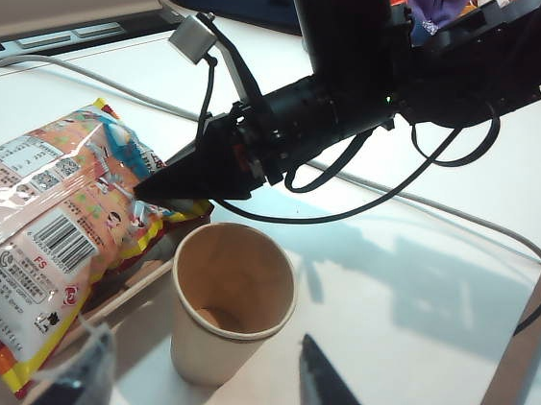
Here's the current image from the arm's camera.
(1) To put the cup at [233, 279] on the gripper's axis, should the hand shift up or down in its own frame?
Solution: In the gripper's frame, the vertical direction toward the cup at [233, 279] is down.
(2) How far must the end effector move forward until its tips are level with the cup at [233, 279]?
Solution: The forward offset of the cup at [233, 279] from the gripper's fingertips along the tool axis is 16.8 cm.
